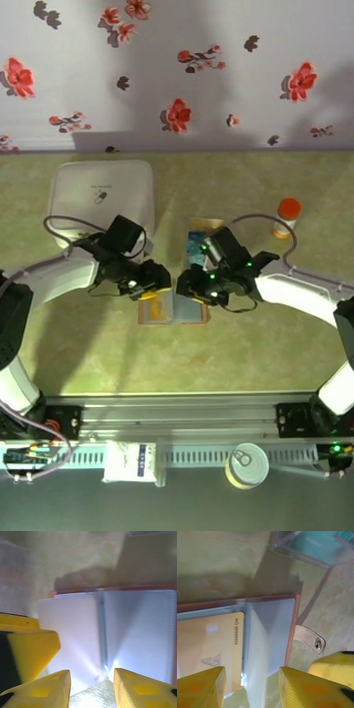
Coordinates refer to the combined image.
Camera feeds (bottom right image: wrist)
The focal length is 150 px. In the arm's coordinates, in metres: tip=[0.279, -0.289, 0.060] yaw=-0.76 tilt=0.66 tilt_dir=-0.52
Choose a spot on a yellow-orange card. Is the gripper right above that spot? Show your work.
Yellow-orange card: pixel (206, 645)
Spot straight below the gripper: (226, 642)
Gap right in the image ≈ -0.018 m
Gap up in the image ≈ 0.003 m
Image right, in the arm's axes = (cos(yaw), sin(yaw)) = (cos(-0.76), sin(-0.76)) = (0.725, -0.689)
Image up, in the arm's axes = (-sin(yaw), cos(yaw)) = (0.689, 0.725)
Move = gap right × image right + gap up × image up = -0.018 × (0.725, -0.689) + 0.003 × (0.689, 0.725) = (-0.011, 0.015) m
Goal = tip + move = (0.279, -0.289) + (-0.011, 0.015) = (0.268, -0.274) m
Length of the move = √((-0.011)² + 0.015²) = 0.019 m
Lined up (within 0.02 m)? 0.019 < 0.02, so yes
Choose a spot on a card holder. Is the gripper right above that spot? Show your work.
Card holder: pixel (293, 627)
Spot straight below the gripper: (226, 642)
Gap right in the image ≈ 0.093 m
Gap up in the image ≈ -0.011 m (as if seen from straight overhead; perspective puts the point's pixel above the landing spot)
Image right, in the arm's axes = (cos(yaw), sin(yaw)) = (cos(-0.76), sin(-0.76)) = (0.725, -0.689)
Image up, in the arm's axes = (-sin(yaw), cos(yaw)) = (0.689, 0.725)
Move = gap right × image right + gap up × image up = 0.093 × (0.725, -0.689) + (-0.011) × (0.689, 0.725) = (0.060, -0.072) m
Goal = tip + move = (0.279, -0.289) + (0.060, -0.072) = (0.339, -0.361) m
Length of the move = √(0.060² + (-0.072)²) = 0.094 m
Lined up (within 0.02 m)? 0.094 ≥ 0.02, so no
